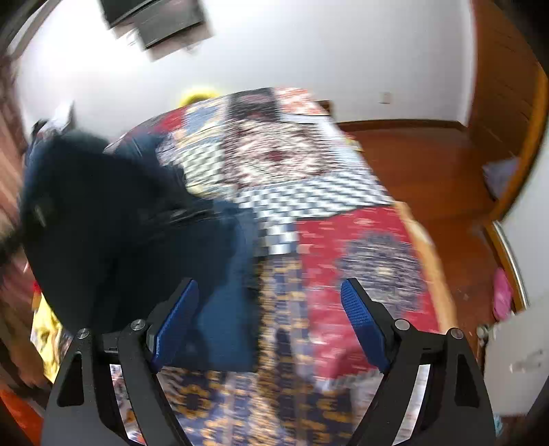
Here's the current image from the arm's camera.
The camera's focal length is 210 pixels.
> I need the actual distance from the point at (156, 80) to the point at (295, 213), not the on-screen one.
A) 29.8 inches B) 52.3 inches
B) 52.3 inches
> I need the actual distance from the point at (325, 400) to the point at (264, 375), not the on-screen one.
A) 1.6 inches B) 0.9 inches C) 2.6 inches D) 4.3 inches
C) 2.6 inches
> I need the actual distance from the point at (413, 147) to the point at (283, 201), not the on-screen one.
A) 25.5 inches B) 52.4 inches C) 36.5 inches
B) 52.4 inches
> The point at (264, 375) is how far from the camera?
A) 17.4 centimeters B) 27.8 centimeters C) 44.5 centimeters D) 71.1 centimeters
A) 17.4 centimeters
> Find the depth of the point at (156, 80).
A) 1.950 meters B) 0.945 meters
B) 0.945 meters
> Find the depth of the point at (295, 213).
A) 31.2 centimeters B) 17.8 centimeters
A) 31.2 centimeters
